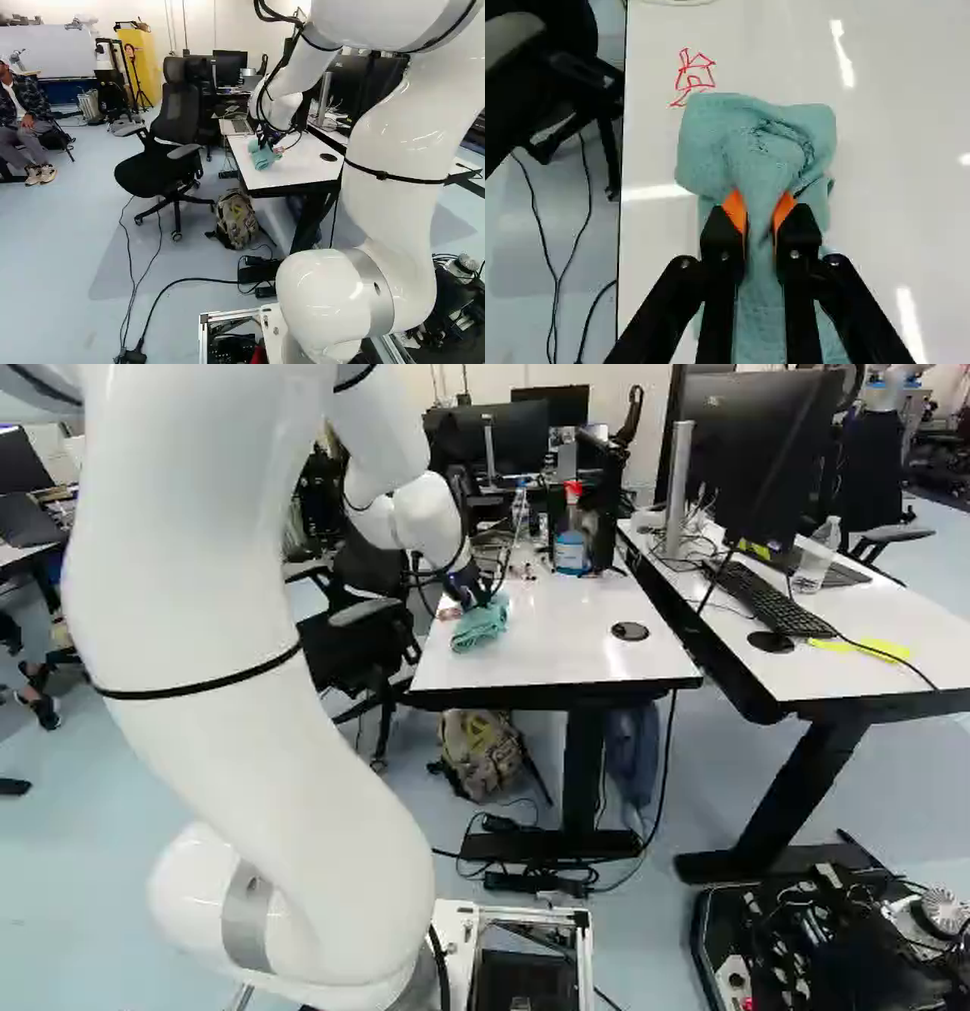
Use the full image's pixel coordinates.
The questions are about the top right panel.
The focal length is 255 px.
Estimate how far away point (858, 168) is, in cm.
26.3
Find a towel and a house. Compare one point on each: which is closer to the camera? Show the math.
Towel: pixel (757, 144), depth ≈ 16.3 cm
House: pixel (695, 79), depth ≈ 29.2 cm
Compare the depths: 16.3 < 29.2
Answer: towel
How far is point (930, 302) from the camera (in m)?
0.23
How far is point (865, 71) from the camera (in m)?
0.30
